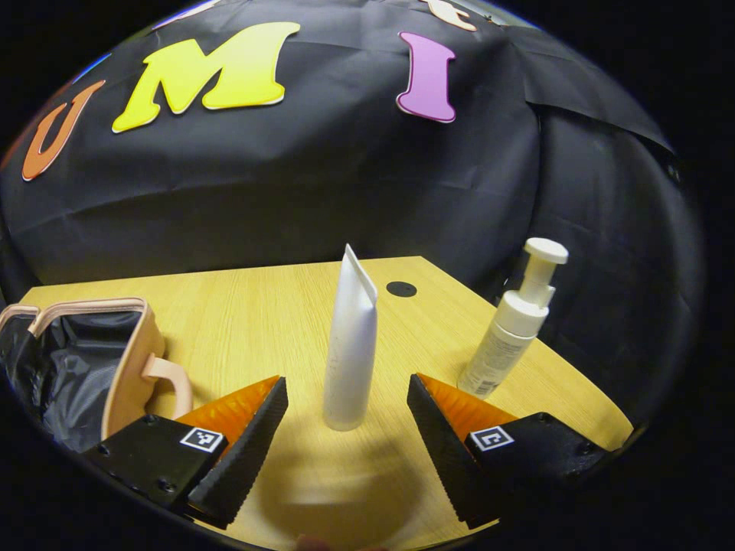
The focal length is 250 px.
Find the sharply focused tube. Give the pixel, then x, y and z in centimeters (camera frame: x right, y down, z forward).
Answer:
(350, 344), at (-0.9, 4.3, 12.7)

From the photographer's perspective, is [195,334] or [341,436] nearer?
[341,436]

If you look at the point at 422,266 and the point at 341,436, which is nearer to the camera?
the point at 341,436

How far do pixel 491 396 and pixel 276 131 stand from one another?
0.510m

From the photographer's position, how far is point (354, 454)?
0.143 m

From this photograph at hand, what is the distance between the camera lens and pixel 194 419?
0.228 ft

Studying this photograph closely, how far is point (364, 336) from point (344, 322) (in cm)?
1.4

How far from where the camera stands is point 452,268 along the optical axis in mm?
605

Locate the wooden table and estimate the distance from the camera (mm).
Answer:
(262, 321), 292 mm

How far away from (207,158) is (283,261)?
0.259 metres

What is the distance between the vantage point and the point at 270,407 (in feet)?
0.331

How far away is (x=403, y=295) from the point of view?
0.384 meters

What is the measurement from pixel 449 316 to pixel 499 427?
0.286 metres

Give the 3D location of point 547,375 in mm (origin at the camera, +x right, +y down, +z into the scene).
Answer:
(240, 147, 229)

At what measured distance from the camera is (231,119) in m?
0.267

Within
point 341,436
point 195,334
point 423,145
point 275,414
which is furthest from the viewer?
point 423,145

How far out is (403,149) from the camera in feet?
1.339

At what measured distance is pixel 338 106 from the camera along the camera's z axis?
323mm

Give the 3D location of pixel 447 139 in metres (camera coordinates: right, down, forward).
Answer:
(0.177, -0.331, 0.426)
